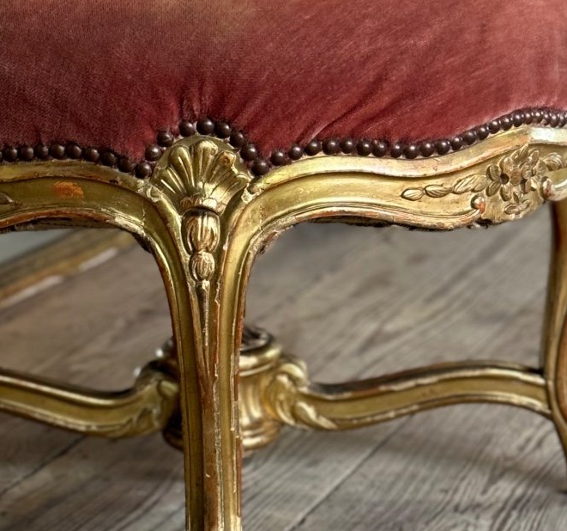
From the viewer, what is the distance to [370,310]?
62.2 inches

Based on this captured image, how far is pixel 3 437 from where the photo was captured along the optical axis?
4.24 feet

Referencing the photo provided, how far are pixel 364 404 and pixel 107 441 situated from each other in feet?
0.95

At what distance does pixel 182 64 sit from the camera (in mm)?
825

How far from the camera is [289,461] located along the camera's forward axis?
48.4 inches

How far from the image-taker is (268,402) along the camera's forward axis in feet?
3.66

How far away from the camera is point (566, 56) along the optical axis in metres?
0.93

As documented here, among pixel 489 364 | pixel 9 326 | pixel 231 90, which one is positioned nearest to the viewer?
pixel 231 90

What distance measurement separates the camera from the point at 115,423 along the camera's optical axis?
1093mm

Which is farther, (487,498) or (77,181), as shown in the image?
(487,498)

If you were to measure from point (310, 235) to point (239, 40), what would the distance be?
3.46ft

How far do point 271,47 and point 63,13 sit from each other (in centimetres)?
13

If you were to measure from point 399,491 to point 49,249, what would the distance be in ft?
2.33

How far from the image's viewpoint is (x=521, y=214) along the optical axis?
0.96 meters

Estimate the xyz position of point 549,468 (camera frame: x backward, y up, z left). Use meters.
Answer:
(-1.21, -0.18, -0.24)

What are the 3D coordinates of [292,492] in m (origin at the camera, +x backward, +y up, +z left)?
(-1.18, -0.20, -0.01)

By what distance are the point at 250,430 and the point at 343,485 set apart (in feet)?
0.40

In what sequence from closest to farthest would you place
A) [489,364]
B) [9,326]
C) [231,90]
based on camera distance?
[231,90] < [489,364] < [9,326]

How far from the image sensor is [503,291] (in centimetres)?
163

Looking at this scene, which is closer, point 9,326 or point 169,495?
point 169,495

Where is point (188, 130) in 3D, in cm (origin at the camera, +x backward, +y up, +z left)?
(-85, 9, 6)

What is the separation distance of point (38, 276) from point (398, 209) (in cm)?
89

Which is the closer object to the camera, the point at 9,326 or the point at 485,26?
the point at 485,26
